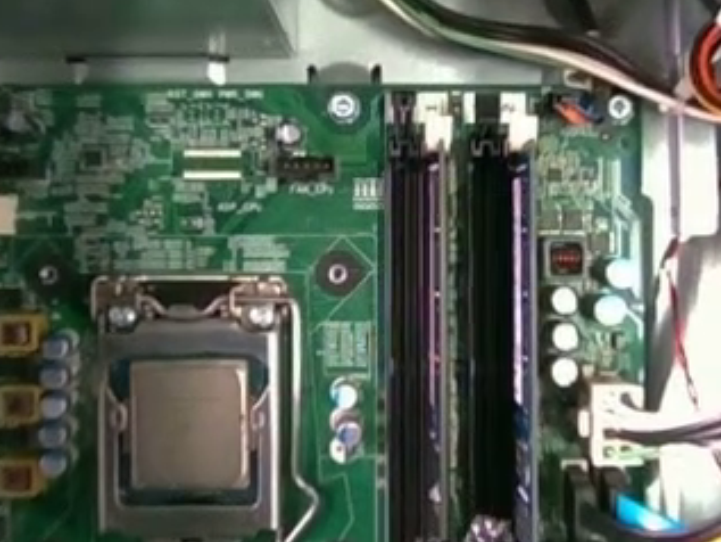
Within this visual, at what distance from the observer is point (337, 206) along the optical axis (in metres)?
0.236

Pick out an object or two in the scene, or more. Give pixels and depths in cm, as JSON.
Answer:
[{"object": "motherboard", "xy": [246, 240], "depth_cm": 23.6}, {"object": "ram", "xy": [512, 351], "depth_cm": 22.2}]

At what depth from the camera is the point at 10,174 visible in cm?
23.5

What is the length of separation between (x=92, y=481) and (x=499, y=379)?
108 millimetres

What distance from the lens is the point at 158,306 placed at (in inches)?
9.21

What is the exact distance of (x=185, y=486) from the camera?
0.233 metres

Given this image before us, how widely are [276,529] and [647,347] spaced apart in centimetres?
10.9

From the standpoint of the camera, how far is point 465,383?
0.233 meters

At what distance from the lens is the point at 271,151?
0.236 metres

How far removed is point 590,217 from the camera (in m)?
0.234

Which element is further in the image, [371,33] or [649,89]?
[371,33]

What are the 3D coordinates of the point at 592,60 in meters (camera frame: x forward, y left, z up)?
(0.226, -0.059, 0.054)

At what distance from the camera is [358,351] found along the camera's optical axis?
23.6 centimetres

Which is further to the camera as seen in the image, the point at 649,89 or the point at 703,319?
the point at 703,319

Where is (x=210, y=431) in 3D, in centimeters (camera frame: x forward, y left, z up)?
(23.2, 3.8, -4.0)

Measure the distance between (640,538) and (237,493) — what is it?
99 millimetres

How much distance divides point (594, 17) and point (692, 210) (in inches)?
2.32
